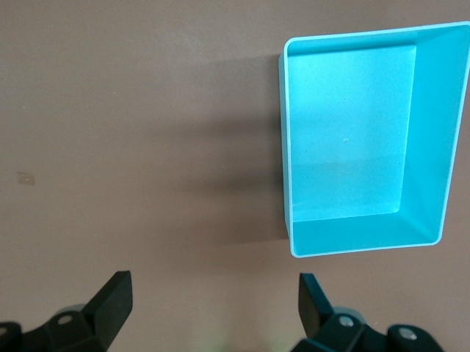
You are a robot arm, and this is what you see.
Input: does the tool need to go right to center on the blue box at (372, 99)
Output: yes
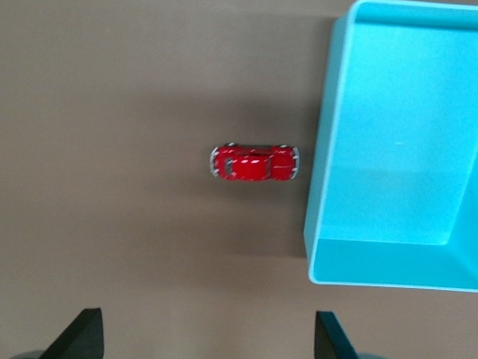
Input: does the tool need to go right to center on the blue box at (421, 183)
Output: yes
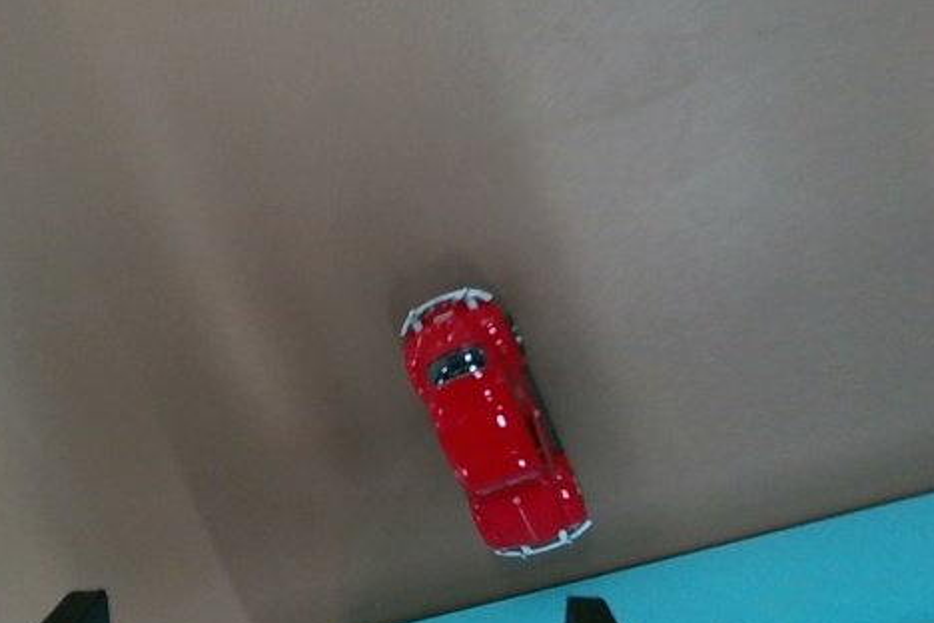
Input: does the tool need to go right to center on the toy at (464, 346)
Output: yes
